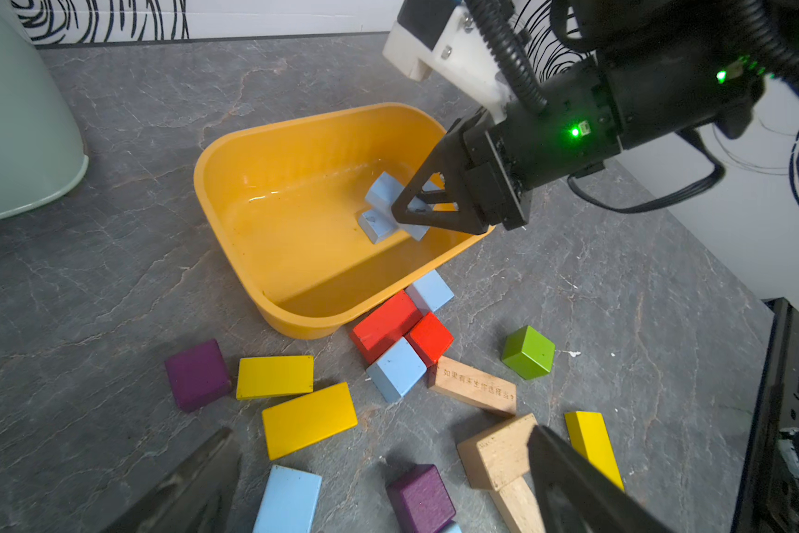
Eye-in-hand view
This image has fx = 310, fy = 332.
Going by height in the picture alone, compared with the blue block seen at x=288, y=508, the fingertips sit higher.
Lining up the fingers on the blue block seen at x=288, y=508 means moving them 5.2 centimetres to the left and 10.5 centimetres down.
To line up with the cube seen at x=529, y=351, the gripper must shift right.
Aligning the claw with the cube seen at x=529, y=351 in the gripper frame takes 12.9 centimetres to the right and 10.5 centimetres down.
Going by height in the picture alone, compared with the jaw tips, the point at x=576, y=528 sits lower.
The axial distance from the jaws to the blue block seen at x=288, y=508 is 3.2 centimetres.
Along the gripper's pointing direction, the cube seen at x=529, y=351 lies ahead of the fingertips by 14.6 centimetres.
